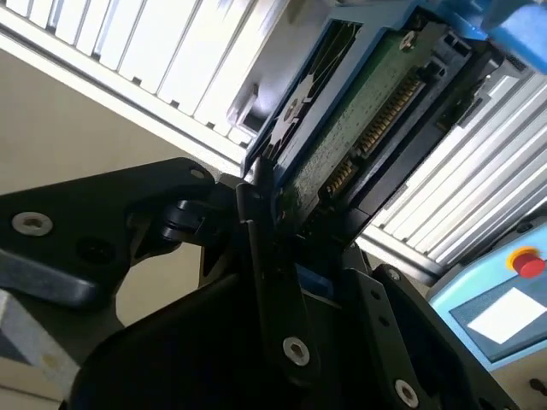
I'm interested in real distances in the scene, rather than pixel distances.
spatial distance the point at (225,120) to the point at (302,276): 27.0 centimeters.
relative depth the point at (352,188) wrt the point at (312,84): -4.9 centimeters.
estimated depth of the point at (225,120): 34.8 centimeters.
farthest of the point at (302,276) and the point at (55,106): The point at (55,106).
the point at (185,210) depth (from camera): 10.4 centimeters.
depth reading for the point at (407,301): 10.5 centimeters.
